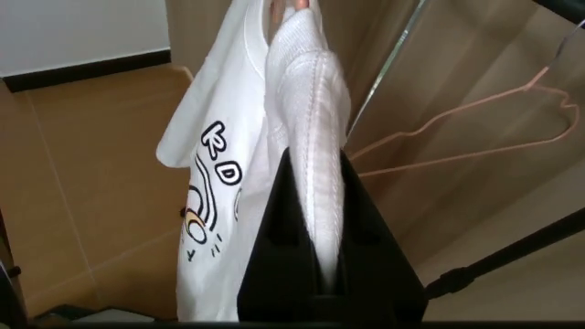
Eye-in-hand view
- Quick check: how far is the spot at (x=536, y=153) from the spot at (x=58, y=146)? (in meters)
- It's about 1.817 m.
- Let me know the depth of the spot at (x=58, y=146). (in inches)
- The camera is 55.9 in from the spot at (x=58, y=146).
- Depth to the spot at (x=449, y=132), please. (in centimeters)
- Approximately 66.6 cm.
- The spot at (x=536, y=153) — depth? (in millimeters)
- 547 mm, roughly.
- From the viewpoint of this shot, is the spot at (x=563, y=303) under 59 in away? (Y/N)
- Y.
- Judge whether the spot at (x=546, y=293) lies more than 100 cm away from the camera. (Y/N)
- N.
